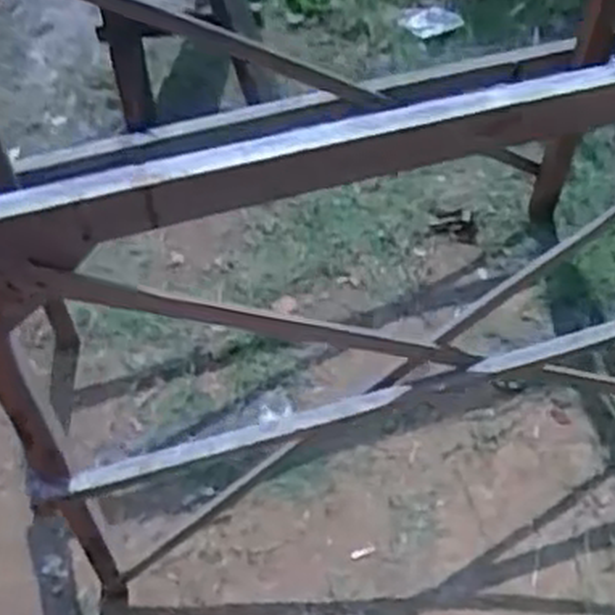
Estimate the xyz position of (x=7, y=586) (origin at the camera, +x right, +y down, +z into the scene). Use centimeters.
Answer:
(-41.3, 38.6, 138.5)

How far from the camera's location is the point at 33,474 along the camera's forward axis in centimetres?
106.8

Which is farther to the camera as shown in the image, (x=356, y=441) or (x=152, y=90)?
(x=152, y=90)

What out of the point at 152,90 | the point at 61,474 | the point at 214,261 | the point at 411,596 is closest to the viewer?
the point at 61,474

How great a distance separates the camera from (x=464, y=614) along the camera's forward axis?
4.351 feet

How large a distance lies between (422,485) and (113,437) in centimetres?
47.8

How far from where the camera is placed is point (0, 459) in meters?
1.501

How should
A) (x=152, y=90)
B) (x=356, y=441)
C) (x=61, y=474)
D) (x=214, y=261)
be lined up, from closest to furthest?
(x=61, y=474) → (x=356, y=441) → (x=214, y=261) → (x=152, y=90)

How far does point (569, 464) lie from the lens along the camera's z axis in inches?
57.30

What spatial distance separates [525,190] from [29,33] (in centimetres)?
105.2

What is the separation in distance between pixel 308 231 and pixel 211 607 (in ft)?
2.154

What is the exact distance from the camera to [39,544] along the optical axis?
1411 millimetres

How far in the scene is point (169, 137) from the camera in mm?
1300

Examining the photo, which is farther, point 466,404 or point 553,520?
point 466,404

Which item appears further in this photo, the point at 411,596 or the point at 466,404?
the point at 466,404

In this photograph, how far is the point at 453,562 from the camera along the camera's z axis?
4.411 ft

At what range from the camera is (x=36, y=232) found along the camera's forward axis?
766 millimetres

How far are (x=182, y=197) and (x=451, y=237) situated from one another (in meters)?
0.982

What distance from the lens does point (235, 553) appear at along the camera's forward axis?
1391 millimetres

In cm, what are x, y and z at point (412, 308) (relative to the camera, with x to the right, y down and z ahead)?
(18.1, 0.1, 161.7)

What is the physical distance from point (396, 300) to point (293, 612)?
0.544 metres

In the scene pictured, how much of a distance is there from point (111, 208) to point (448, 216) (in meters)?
1.022

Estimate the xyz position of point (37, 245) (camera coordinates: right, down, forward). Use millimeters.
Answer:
(-213, -50, 776)
